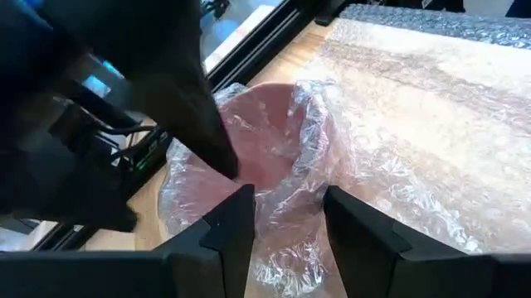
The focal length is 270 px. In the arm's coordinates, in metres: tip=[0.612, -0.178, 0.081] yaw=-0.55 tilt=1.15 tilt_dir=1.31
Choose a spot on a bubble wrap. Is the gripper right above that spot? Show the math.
Bubble wrap: pixel (289, 217)
Spot straight below the gripper: (292, 197)
Offset right in the picture ≈ -0.005 m
Offset up in the picture ≈ -0.005 m
Picture right, in the arm's axes = (cos(yaw), sin(yaw)) = (cos(-0.55), sin(-0.55)) = (0.853, -0.523)
Picture up, in the arm's axes = (-sin(yaw), cos(yaw)) = (0.523, 0.853)
Move = offset right × picture right + offset up × picture up = -0.005 × (0.853, -0.523) + (-0.005) × (0.523, 0.853) = (-0.007, -0.002) m
Goal = tip + move = (0.612, -0.178) + (-0.007, -0.002) = (0.605, -0.180) m
Length of the move = √((-0.007)² + (-0.002)²) = 0.007 m
Lined up (within 0.02 m)? 0.007 < 0.02, so yes
